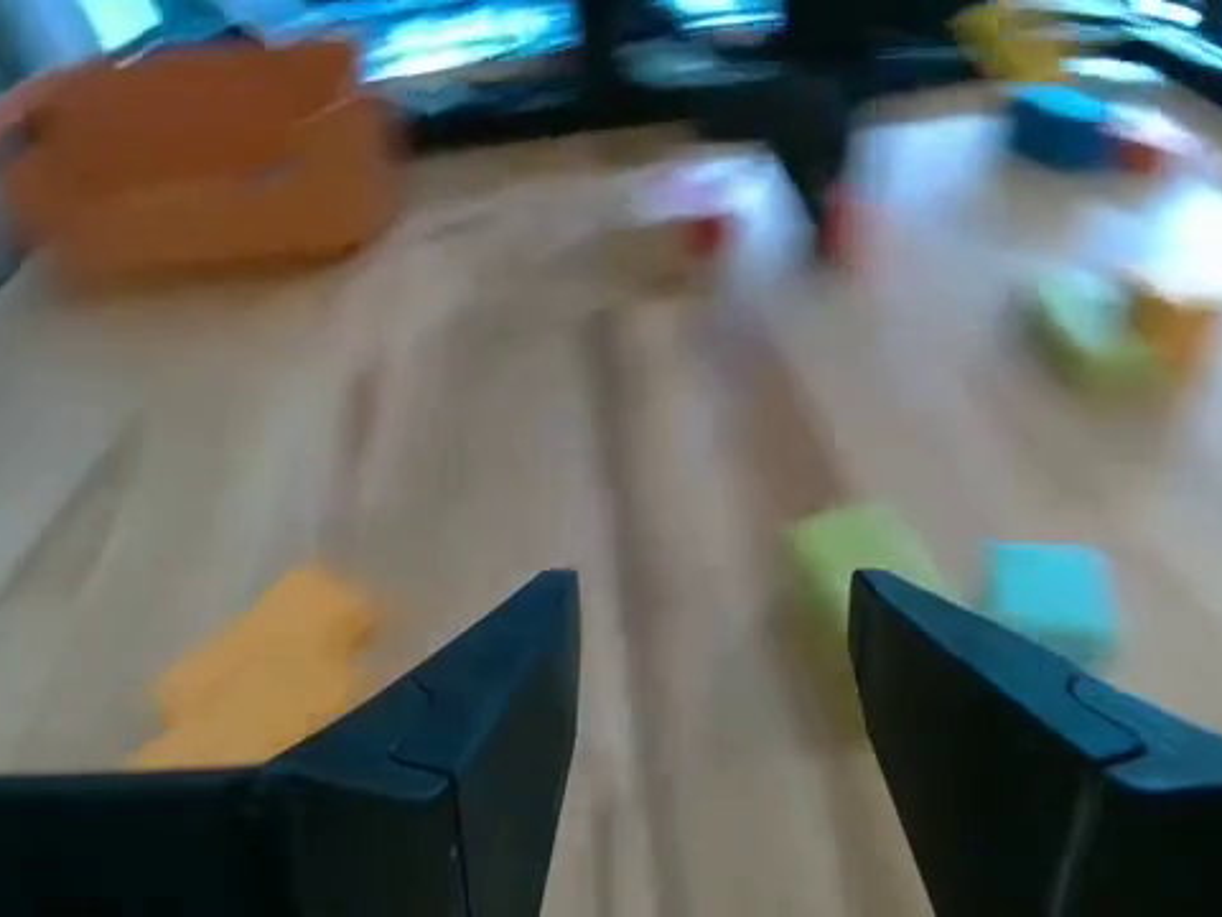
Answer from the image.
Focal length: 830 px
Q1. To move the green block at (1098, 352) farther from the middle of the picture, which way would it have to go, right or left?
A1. Right.

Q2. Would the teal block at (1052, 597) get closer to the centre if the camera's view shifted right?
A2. Yes.

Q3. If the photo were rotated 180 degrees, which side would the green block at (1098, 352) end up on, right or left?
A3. Left.

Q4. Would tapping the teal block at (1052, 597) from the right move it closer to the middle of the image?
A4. Yes.

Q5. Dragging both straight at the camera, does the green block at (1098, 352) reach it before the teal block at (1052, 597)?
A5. No.

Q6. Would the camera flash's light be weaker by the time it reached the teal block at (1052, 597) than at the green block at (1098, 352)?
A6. No.

